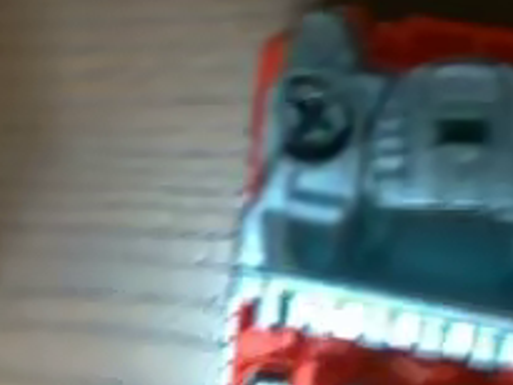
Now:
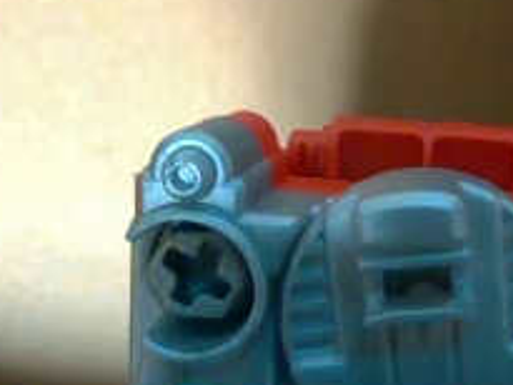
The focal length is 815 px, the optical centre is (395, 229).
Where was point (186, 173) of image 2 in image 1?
moved
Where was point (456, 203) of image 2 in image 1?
moved
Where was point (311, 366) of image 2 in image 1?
moved
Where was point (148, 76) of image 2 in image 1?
out of view
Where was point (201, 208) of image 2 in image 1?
moved
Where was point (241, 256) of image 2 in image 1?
moved
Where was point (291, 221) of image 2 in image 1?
moved
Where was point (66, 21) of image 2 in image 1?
out of view
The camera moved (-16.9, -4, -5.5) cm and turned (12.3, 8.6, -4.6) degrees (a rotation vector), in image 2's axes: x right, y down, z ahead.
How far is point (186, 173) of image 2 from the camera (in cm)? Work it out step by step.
Match in image 1: it moved, so can't triangulate
Depth by eye ≈ 7.2 cm
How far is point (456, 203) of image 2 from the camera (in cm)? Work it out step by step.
Match in image 1: it moved, so can't triangulate
Depth by eye ≈ 6.9 cm
